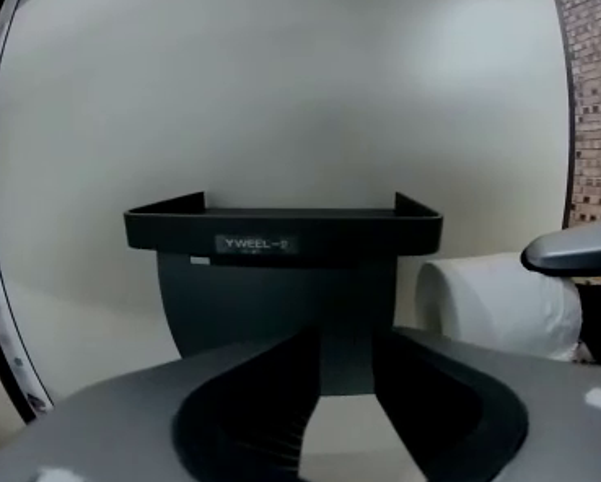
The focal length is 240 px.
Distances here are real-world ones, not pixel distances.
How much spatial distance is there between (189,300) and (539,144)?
13.26 inches

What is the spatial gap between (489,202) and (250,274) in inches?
8.87

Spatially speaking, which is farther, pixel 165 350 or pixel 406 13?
pixel 165 350

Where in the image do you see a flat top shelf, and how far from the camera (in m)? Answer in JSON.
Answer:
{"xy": [282, 228], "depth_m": 0.115}

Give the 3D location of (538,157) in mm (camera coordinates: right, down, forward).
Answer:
(246, -84, 174)

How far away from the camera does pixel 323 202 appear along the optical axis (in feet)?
0.69

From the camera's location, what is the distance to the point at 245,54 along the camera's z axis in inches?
7.38

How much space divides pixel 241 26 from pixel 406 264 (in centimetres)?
27.5

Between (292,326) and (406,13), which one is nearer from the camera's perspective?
(292,326)

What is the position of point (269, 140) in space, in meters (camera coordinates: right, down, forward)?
(-0.029, -0.086, 0.203)

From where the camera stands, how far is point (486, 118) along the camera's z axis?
0.17m

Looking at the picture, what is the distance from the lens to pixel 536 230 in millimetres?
194

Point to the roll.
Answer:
[502, 305]

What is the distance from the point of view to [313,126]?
7.73 inches

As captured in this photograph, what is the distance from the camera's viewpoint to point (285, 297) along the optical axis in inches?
4.85

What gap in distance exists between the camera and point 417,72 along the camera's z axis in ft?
0.57

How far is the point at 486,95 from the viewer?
16.8cm

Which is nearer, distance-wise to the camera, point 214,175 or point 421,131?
point 421,131

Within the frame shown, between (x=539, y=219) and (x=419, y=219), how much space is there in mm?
219
